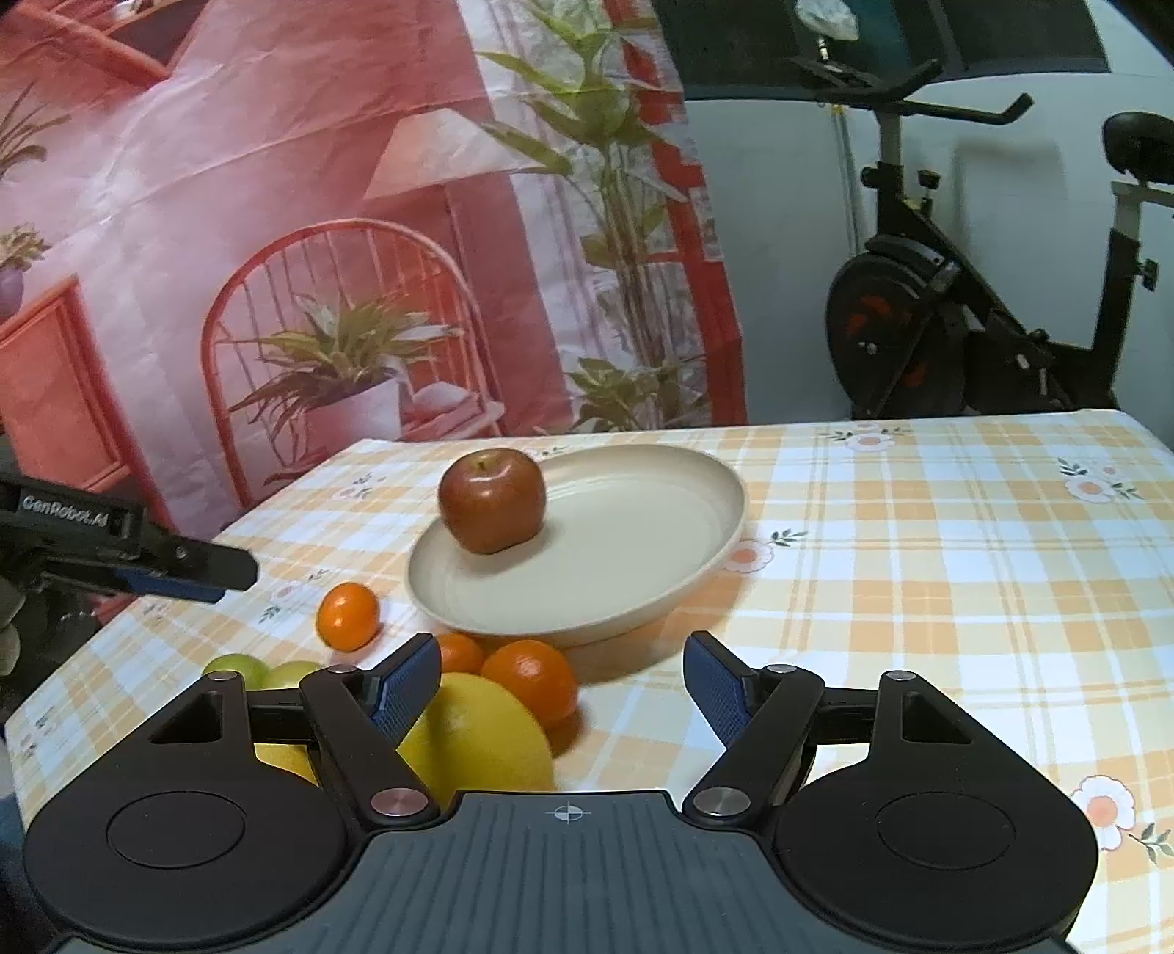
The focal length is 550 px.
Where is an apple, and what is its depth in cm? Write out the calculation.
Location: (491, 494)
Edge pixels: (441, 516), (543, 482)
Span in pixels = sqrt((543 - 441)^2 + (516 - 482)^2) = 108 px
Real span ≈ 6.4 cm
Depth = focal length * real span / span in pixels = 550 * 6.4 / 108 = 32.6 cm
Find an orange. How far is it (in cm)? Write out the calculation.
Location: (527, 667)
Edge pixels: (501, 648), (575, 708)
Span in pixels = sqrt((575 - 501)^2 + (708 - 648)^2) = 95 px
Real span ≈ 3.7 cm
Depth = focal length * real span / span in pixels = 550 * 3.7 / 95 = 21.4 cm
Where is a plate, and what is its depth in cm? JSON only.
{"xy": [642, 521], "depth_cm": 32.3}
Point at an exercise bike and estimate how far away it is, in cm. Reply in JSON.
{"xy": [923, 339], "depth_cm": 96.5}
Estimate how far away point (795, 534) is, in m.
0.28
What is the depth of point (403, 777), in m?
0.06
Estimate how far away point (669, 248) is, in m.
0.87
